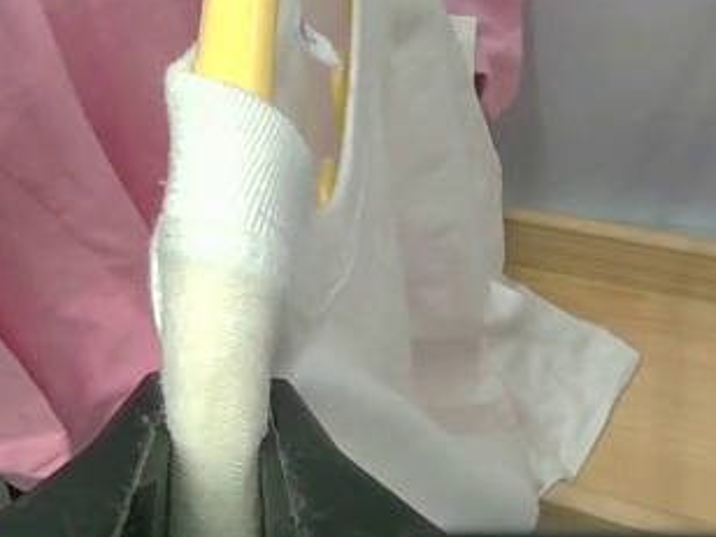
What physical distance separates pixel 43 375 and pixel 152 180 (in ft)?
0.346

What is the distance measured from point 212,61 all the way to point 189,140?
0.56 inches

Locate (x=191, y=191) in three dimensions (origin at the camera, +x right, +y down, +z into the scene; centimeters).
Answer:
(-2.2, -1.0, 11.9)

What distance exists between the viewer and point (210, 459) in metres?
0.107

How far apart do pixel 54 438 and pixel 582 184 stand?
1.725 feet

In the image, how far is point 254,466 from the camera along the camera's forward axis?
4.32 inches

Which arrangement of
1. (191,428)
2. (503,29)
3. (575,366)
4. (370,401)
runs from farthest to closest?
1. (575,366)
2. (503,29)
3. (370,401)
4. (191,428)

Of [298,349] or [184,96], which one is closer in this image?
[184,96]

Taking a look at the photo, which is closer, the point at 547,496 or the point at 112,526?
the point at 112,526

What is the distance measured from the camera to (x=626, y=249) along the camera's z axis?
0.695m

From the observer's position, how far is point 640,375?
0.658 m

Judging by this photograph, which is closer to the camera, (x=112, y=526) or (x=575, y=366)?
(x=112, y=526)

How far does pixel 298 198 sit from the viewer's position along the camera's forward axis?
12.8 centimetres

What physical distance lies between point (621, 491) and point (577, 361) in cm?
10.0

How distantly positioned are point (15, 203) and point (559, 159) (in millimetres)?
506

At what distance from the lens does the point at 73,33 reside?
0.366 meters

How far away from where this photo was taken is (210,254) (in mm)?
115

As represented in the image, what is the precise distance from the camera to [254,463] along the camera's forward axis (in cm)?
11.0

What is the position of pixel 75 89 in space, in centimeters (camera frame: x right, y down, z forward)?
(-12.0, -7.6, 37.7)

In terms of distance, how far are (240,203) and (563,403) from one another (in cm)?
55.2

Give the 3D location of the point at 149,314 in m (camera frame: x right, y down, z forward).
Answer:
(-0.096, 0.021, 0.413)

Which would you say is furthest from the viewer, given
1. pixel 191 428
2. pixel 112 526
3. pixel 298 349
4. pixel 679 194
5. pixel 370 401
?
pixel 679 194

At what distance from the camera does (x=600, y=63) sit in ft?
2.269
